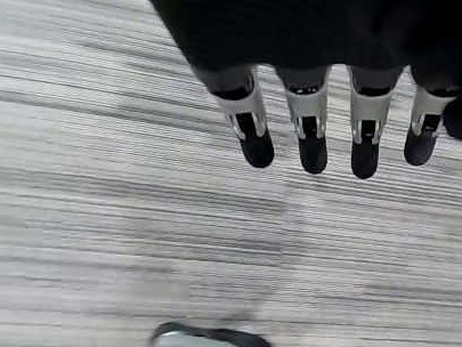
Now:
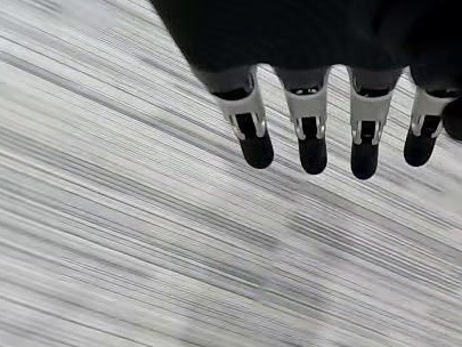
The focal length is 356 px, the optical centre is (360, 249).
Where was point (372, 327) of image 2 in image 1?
[394, 260]
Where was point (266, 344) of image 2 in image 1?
[300, 301]
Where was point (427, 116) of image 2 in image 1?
on the gripper
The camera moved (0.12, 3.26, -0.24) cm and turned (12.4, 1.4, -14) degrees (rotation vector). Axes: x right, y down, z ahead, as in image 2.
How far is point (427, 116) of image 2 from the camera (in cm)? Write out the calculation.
In image 1: it moves with the camera, so can't triangulate
Depth ≈ 13.5 cm
